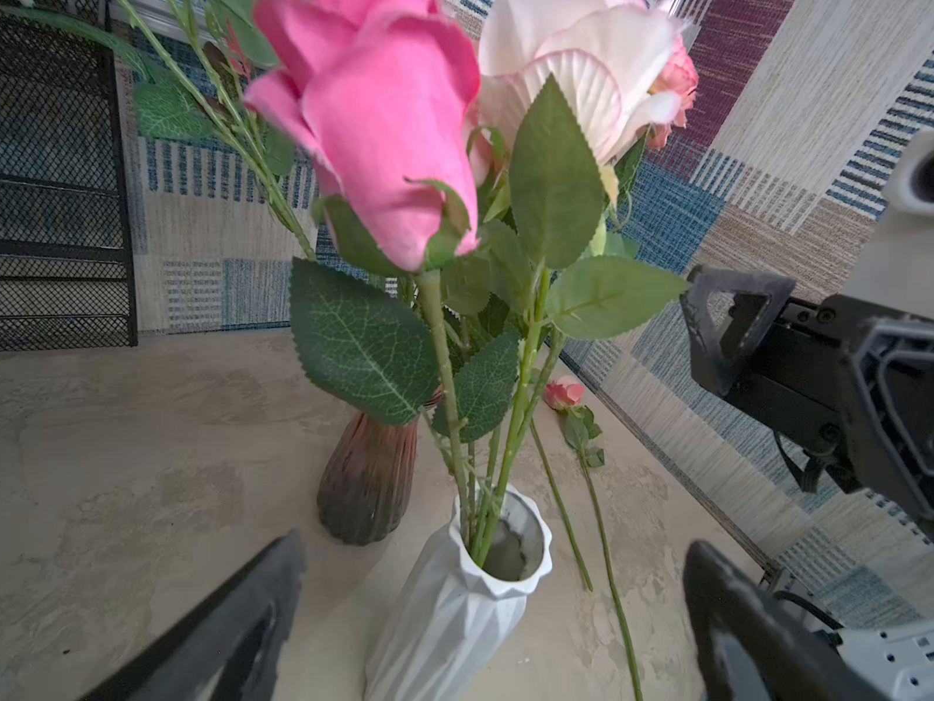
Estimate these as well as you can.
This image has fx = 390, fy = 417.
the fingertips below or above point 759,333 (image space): Below.
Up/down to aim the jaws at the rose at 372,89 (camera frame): Up.
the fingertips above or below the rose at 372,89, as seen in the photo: Below.
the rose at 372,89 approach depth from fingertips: 2.6 cm.
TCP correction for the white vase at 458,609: Left by 1.9 cm; down by 15.7 cm.
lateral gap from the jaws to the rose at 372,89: Left by 2.2 cm.
